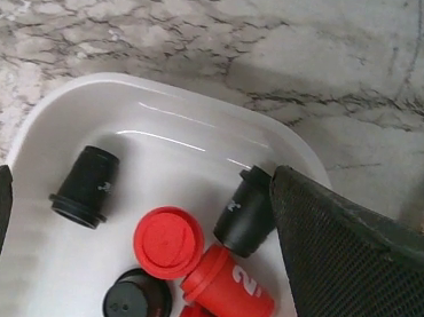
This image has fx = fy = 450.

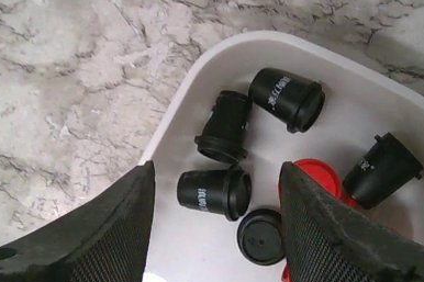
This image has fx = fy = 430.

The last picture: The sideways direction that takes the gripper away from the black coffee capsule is left.
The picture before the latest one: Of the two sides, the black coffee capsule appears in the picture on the left.
